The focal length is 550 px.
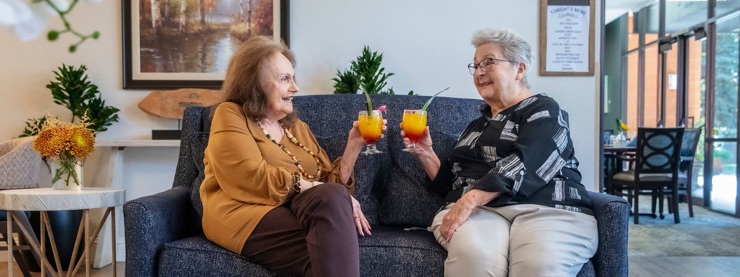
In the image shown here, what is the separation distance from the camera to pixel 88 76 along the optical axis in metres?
3.28

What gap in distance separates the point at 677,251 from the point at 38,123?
378 centimetres

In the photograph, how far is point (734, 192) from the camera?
555 cm

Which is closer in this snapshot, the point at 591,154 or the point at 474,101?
the point at 474,101

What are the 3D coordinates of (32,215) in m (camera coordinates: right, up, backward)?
(-1.83, -0.42, -3.00)

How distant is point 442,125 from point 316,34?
1.19m

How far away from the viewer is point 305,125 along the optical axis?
2215 millimetres

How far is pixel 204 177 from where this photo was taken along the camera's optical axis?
2.14 metres

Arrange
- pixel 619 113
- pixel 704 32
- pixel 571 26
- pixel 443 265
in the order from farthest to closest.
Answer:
pixel 619 113
pixel 704 32
pixel 571 26
pixel 443 265

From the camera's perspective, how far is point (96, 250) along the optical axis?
323 cm

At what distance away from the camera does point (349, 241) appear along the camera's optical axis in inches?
62.2

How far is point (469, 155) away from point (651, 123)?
24.7ft

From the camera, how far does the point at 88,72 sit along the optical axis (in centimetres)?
326

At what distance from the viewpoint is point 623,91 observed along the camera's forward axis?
9.30 meters

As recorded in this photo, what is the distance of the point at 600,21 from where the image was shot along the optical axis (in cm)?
313

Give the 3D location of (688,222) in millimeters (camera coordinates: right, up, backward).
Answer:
(2922, -774, -4935)

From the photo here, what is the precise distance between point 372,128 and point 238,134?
0.47 metres

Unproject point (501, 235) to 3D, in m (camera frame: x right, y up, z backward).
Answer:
(0.42, -0.31, -1.73)

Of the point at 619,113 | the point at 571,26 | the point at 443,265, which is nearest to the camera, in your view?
the point at 443,265

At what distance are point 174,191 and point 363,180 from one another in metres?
0.72

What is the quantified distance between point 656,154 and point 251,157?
164 inches

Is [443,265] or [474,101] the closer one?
[443,265]

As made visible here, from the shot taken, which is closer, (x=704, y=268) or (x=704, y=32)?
(x=704, y=268)
